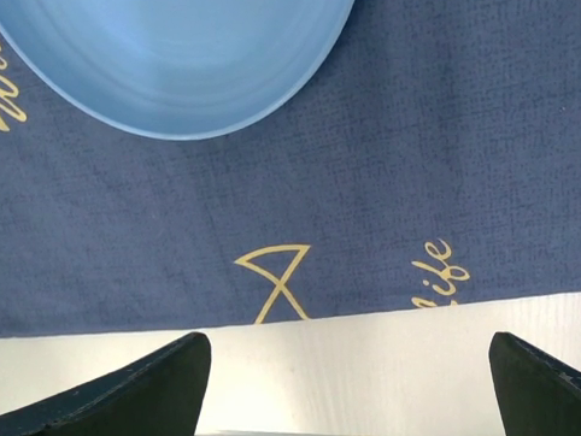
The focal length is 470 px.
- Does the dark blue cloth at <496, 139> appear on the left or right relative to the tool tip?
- Pretty sure it's right.
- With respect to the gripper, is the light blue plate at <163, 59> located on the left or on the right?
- Easy: left.
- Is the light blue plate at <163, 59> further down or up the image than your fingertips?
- The light blue plate at <163, 59> is further up in the image.
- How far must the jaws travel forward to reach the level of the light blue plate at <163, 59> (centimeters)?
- Approximately 16.6 cm.
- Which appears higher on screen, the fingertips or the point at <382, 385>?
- The fingertips are higher in the image.
